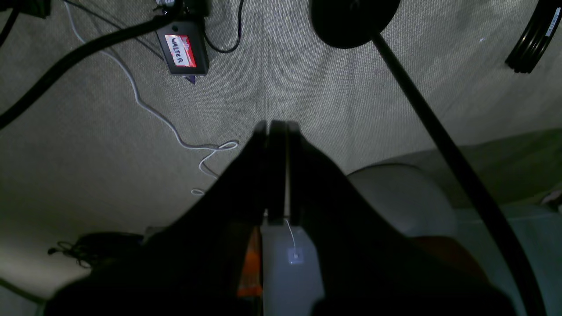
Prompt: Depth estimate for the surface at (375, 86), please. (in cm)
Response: 62.7 cm, roughly.

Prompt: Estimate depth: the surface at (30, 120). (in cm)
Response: Maybe 65.1 cm.

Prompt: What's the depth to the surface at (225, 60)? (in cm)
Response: The camera is 54.5 cm from the surface at (225, 60).

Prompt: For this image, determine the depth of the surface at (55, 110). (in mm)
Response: Depth: 634 mm.

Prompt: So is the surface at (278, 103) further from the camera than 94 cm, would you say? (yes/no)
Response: no

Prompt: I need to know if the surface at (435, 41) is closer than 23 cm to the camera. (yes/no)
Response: no

